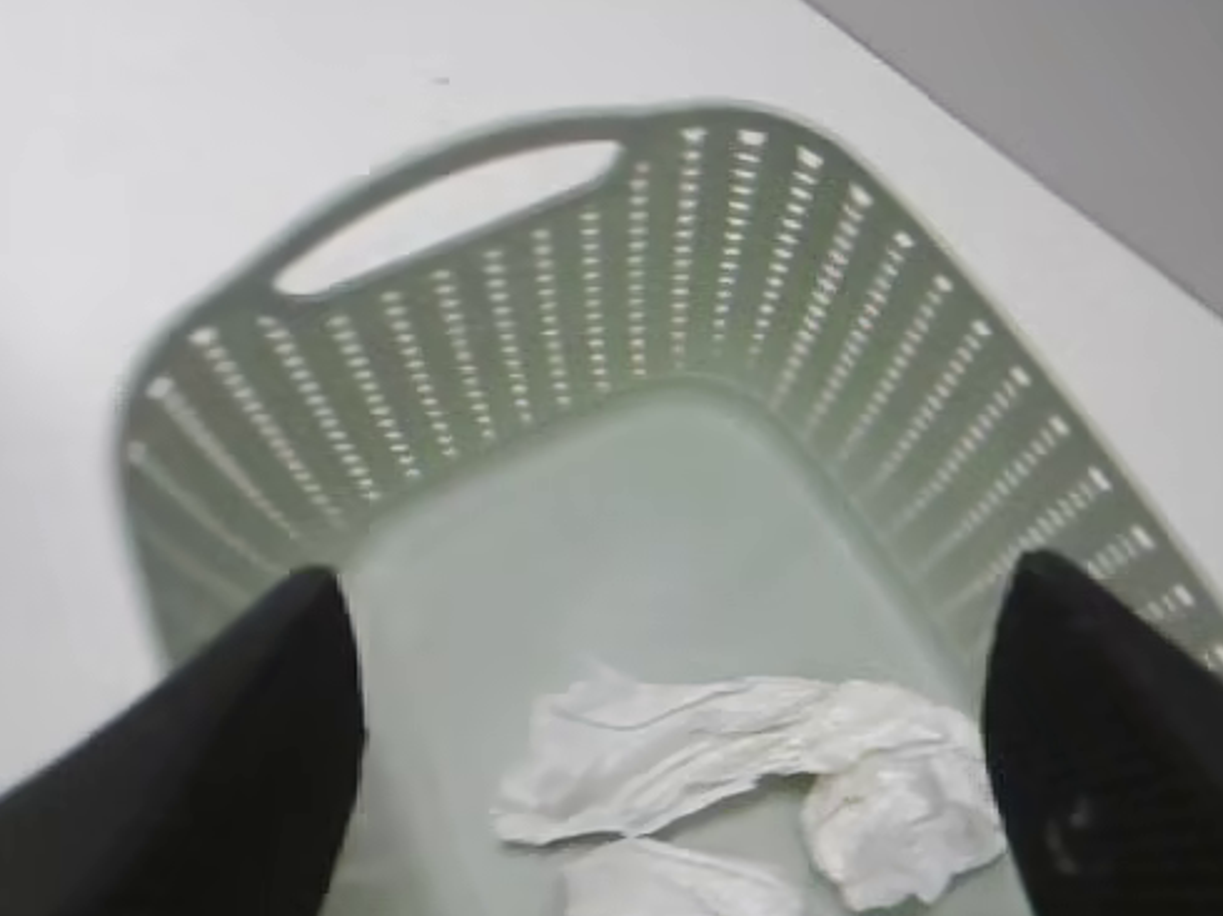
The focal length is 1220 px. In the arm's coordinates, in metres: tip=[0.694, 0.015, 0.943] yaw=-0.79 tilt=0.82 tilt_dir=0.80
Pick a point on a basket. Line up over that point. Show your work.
Basket: at (697, 418)
Going straight down, the gripper lands at: (689, 786)
Gap right in the image ≈ 0.002 m
Gap up in the image ≈ 0.079 m
Image right, in the arm's axes = (cos(yaw), sin(yaw)) = (cos(-0.79), sin(-0.79)) = (0.704, -0.710)
Image up, in the arm's axes = (-sin(yaw), cos(yaw)) = (0.710, 0.704)
Move = gap right × image right + gap up × image up = 0.002 × (0.704, -0.710) + 0.079 × (0.710, 0.704) = (0.057, 0.054) m
Target = tip + move = (0.694, 0.015) + (0.057, 0.054) = (0.751, 0.069) m
Distance to move = √(0.057² + 0.054²) = 0.079 m
Lined up before the move (within 0.02 m)? 0.079 ≥ 0.02, so no
